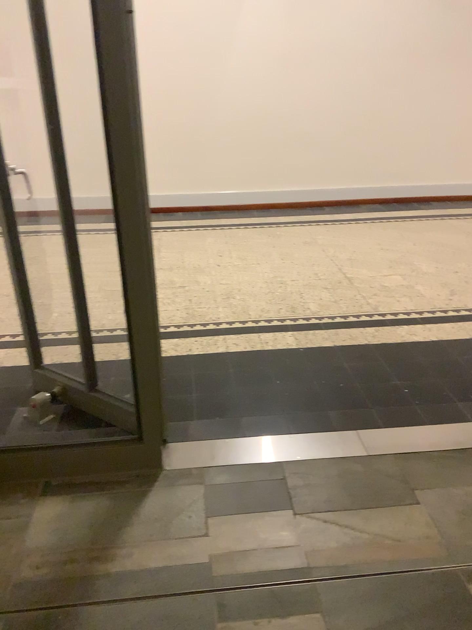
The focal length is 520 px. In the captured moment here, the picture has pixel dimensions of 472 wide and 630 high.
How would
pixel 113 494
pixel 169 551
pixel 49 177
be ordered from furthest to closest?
pixel 113 494, pixel 169 551, pixel 49 177

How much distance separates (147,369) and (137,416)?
0.20 meters

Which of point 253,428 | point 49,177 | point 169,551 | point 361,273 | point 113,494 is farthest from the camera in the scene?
point 361,273

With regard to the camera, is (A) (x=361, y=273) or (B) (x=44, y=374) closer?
(B) (x=44, y=374)

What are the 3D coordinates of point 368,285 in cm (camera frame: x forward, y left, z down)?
(374, -96, -16)

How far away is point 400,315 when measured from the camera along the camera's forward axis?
10.8 feet

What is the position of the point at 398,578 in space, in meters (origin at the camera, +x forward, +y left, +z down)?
(1.59, -0.50, 0.82)

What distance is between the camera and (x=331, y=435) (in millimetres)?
2211

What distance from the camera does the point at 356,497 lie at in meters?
1.88

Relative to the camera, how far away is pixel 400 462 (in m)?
2.06

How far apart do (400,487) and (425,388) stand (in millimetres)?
718

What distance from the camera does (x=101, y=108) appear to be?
1502 mm

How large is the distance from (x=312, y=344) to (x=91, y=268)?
4.19ft

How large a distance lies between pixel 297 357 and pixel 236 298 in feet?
2.83

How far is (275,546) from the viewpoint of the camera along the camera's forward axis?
169cm

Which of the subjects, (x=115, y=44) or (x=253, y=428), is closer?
(x=115, y=44)

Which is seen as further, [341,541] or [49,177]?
[341,541]

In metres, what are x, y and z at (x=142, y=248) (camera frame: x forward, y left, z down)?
(1.76, 0.31, -0.20)

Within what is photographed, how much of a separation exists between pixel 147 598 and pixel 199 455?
634 millimetres

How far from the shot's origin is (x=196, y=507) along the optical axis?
1.85m

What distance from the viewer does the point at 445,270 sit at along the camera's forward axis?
13.1 feet

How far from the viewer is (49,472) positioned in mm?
1974

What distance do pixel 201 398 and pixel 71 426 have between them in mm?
599
